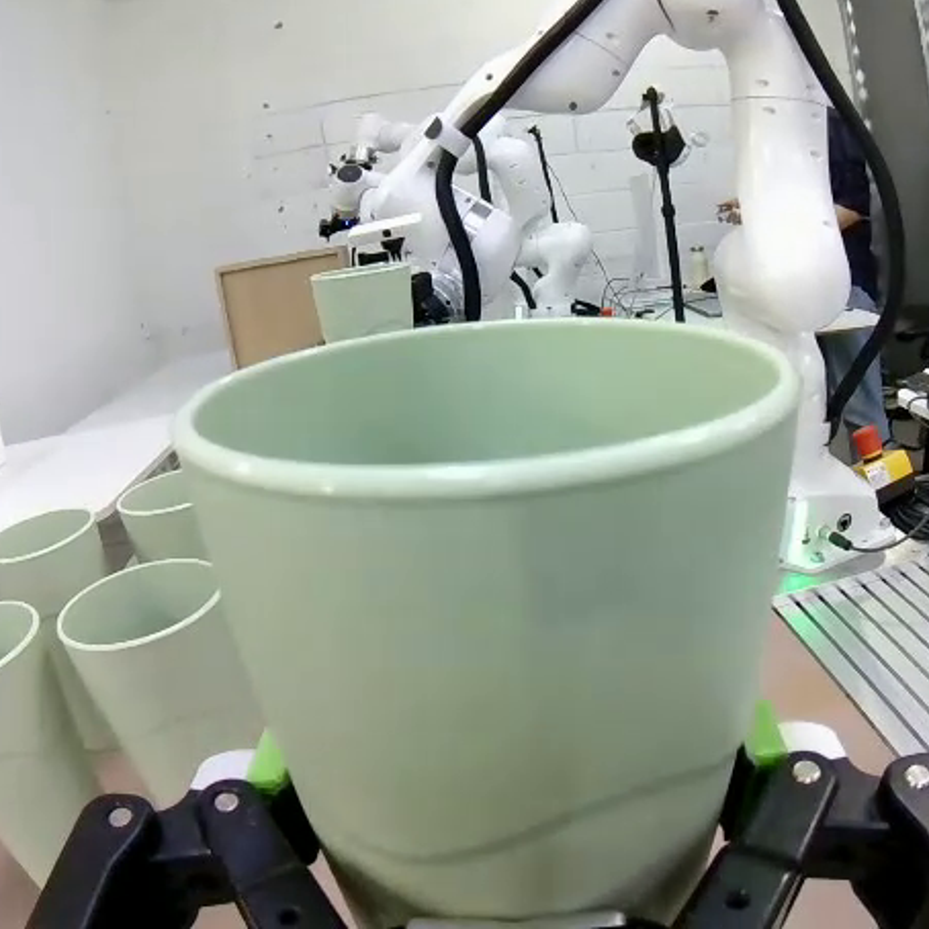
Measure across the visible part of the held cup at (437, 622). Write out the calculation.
Real size ≈ 6.3 cm
Endpoints: (231, 627), (767, 615)
Size in the image = √((767 - 231)² + (627 - 615)²) = 536 px
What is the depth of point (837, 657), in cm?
67.0
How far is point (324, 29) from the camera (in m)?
2.951
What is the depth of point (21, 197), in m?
2.085
